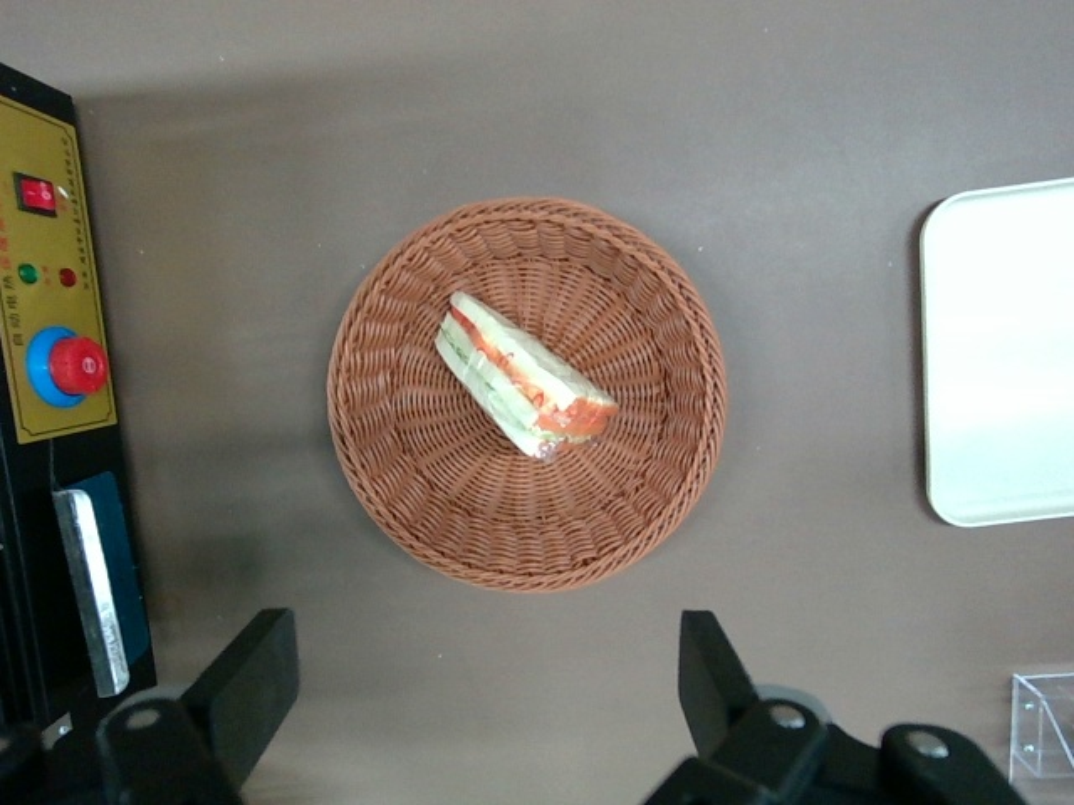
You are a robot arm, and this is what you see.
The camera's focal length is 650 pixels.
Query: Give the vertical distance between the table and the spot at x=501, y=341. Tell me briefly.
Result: It's 0.083m up.
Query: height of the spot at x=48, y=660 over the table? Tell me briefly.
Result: It's 0.134m up.
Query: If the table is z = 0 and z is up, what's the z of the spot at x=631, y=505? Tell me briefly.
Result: It's 0.028m up.
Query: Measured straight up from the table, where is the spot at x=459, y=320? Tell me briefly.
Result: It's 0.045m up.
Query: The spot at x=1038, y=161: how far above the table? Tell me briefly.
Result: Its height is 0.000m.
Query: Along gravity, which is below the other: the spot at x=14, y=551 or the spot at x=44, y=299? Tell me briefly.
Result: The spot at x=44, y=299 is lower.
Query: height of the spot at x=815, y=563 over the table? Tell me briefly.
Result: Its height is 0.000m.
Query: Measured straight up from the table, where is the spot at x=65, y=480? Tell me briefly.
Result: Its height is 0.088m.
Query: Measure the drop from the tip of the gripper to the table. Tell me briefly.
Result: The drop is 0.373m.
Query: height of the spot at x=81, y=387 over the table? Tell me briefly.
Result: It's 0.067m up.
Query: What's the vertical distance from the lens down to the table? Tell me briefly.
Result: It's 0.525m up.
